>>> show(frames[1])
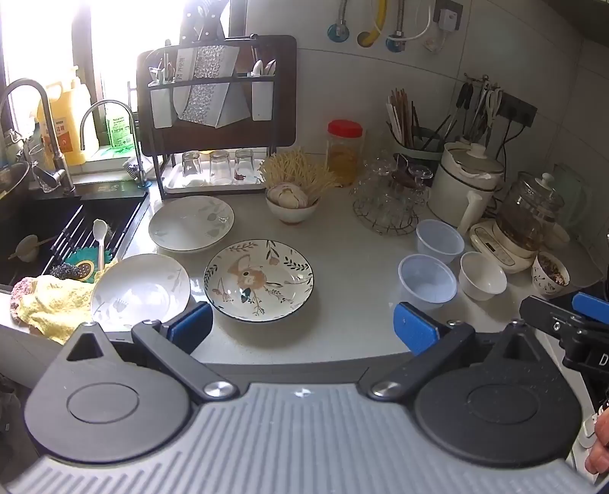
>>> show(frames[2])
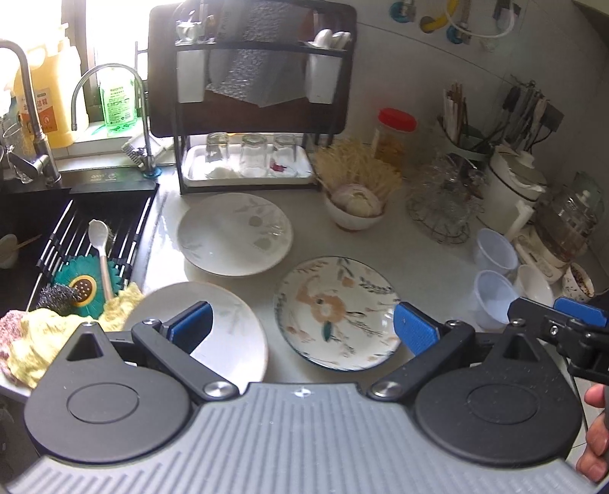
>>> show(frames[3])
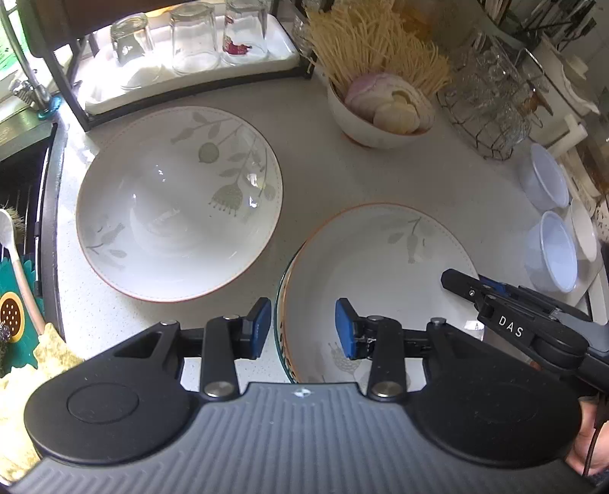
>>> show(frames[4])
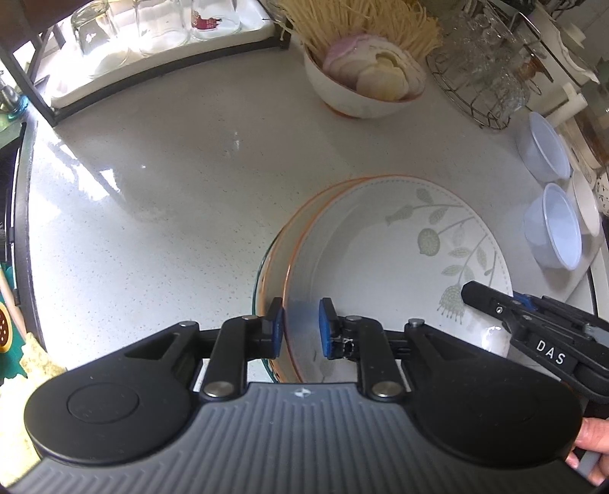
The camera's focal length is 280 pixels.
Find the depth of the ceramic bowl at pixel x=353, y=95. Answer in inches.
around 7.9 inches

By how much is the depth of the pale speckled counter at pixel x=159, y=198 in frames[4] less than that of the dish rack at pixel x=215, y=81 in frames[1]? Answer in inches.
11.4 inches

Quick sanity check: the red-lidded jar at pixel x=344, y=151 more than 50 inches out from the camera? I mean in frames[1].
nope

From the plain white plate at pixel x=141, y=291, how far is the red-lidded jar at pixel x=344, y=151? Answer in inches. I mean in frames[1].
around 22.7 inches

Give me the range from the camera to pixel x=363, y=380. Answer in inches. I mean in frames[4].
around 2.5 inches

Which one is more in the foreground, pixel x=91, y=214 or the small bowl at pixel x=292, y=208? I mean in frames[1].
the small bowl at pixel x=292, y=208

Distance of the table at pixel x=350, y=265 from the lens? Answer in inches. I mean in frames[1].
around 21.5 inches

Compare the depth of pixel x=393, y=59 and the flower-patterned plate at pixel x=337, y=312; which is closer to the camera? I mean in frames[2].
the flower-patterned plate at pixel x=337, y=312

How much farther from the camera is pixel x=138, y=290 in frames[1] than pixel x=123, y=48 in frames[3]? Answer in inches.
8.1 inches

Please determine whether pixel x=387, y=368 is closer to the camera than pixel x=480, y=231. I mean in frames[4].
yep

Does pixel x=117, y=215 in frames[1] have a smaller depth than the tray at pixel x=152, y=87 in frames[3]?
nope

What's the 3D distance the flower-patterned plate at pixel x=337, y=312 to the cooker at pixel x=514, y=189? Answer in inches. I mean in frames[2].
around 20.5 inches

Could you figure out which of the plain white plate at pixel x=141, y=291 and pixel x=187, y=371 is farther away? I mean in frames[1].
the plain white plate at pixel x=141, y=291

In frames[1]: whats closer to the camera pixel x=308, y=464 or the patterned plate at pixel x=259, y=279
pixel x=308, y=464

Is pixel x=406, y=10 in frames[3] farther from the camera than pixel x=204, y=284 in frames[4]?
yep

